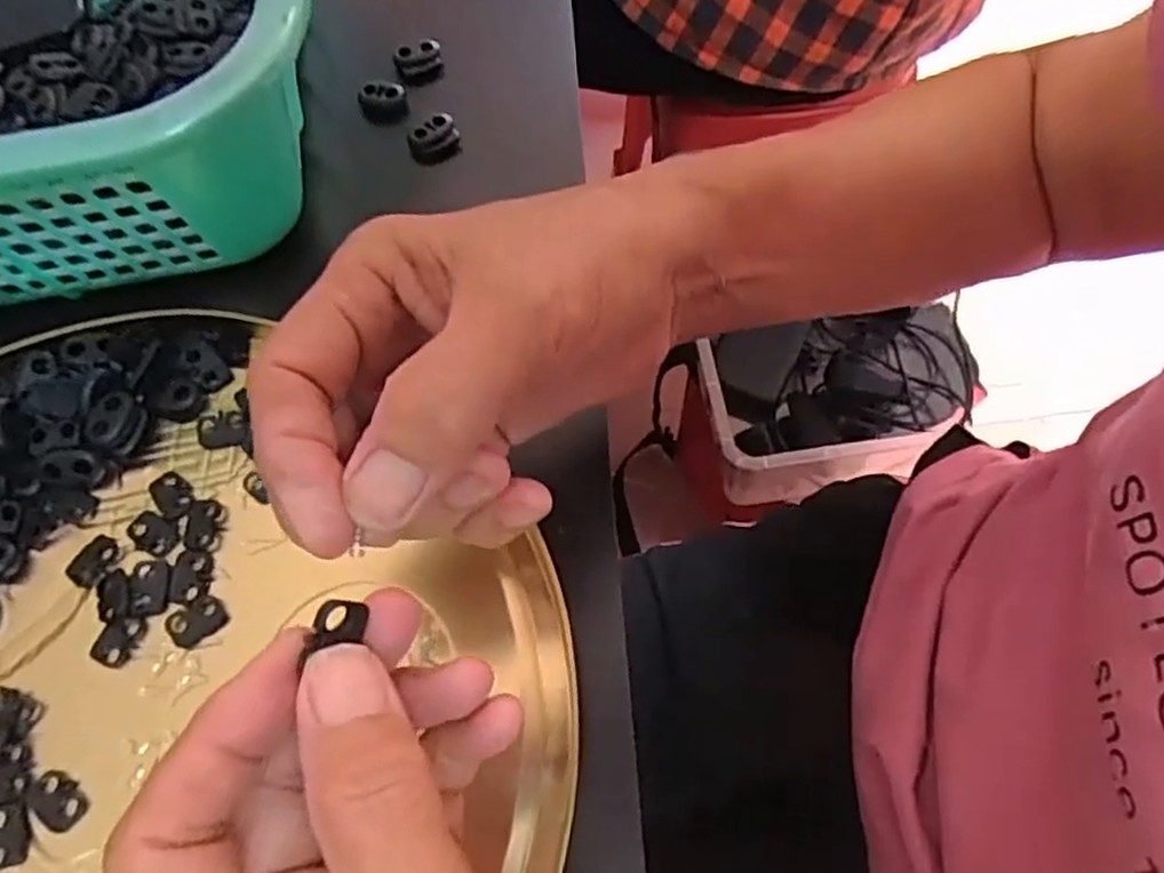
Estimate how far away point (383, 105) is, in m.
0.367
